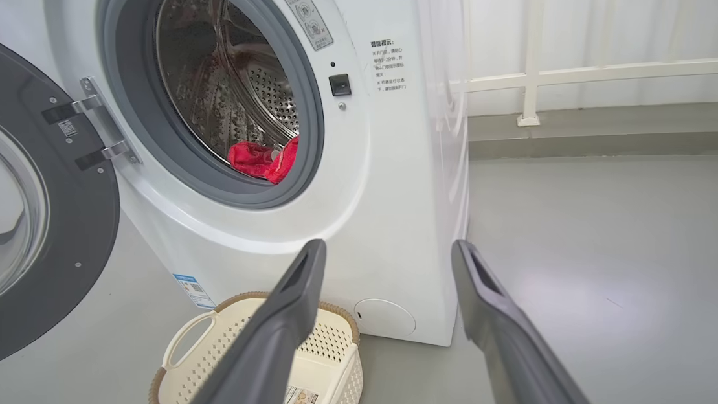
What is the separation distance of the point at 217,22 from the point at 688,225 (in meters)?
1.064

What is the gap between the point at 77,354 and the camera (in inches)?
29.80

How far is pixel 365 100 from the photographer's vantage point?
0.337 m

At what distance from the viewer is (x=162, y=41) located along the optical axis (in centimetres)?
49.4

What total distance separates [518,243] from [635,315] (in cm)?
24.8

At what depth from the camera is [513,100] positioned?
1.079 meters

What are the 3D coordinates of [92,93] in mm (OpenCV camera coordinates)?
(-396, -161, 476)

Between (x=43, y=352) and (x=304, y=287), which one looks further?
(x=43, y=352)

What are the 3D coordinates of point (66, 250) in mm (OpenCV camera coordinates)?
(-435, 73, 483)

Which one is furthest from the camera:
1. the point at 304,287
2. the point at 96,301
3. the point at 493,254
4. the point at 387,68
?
the point at 96,301

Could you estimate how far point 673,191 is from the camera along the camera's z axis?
0.717 metres

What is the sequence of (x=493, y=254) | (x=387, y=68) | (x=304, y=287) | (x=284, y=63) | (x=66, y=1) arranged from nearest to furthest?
1. (x=304, y=287)
2. (x=387, y=68)
3. (x=284, y=63)
4. (x=66, y=1)
5. (x=493, y=254)

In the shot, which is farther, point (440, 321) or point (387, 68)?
point (440, 321)

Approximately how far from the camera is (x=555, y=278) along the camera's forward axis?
613 mm

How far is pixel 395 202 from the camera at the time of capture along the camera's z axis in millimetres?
385

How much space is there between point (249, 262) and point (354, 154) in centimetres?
31.2

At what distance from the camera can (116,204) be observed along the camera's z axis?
1.722 feet

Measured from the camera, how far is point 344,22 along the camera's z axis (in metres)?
0.302

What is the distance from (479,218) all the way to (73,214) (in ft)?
2.638

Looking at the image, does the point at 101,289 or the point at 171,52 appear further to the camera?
the point at 101,289

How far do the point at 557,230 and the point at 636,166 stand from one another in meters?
0.371

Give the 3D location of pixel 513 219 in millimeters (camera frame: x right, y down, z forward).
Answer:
(386, 43, 780)

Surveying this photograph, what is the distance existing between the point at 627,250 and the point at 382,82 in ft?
2.135
